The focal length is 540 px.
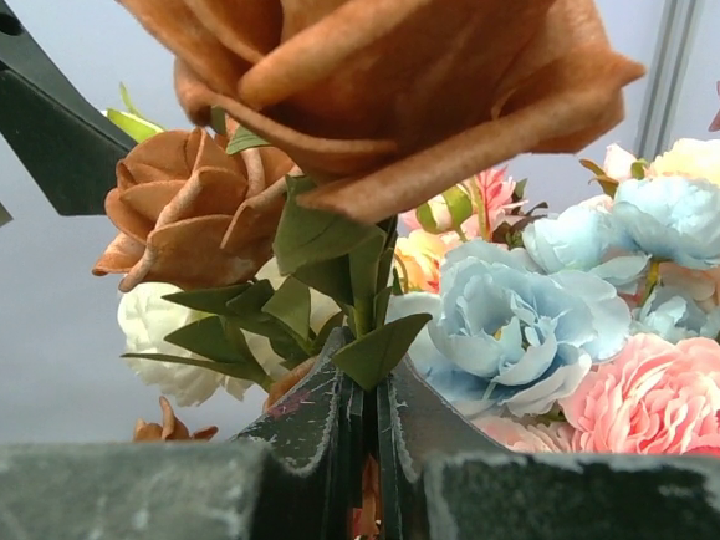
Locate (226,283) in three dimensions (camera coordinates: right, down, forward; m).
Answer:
(-0.032, 0.003, 0.131)

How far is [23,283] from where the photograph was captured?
1.848 feet

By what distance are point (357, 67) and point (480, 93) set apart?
18 mm

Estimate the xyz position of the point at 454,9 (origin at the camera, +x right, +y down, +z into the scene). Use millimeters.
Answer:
(11, -31, 63)

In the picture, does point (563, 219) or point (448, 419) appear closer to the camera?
point (448, 419)

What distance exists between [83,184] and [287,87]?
0.14 meters

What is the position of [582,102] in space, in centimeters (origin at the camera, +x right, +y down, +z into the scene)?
(2.8, -2.1, 6.7)

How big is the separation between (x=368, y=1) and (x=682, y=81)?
76.2cm

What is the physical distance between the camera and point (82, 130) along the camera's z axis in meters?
0.17

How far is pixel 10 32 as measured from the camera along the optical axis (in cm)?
17.6

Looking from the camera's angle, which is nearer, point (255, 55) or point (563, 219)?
point (255, 55)

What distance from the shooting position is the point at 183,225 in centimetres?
11.6

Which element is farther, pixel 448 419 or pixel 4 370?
pixel 4 370

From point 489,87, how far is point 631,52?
28.21 inches

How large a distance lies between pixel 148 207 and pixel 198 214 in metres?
0.01

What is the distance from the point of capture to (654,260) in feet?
0.83

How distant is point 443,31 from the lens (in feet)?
0.21

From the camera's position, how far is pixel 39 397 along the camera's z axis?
62.5cm

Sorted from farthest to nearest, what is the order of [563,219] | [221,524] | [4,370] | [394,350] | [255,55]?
[4,370] > [563,219] > [394,350] > [255,55] > [221,524]

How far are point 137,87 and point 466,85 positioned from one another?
51.8 cm

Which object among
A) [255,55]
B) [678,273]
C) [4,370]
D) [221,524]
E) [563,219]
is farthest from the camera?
[4,370]

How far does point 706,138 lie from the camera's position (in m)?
0.65

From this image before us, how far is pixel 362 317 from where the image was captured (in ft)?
0.36
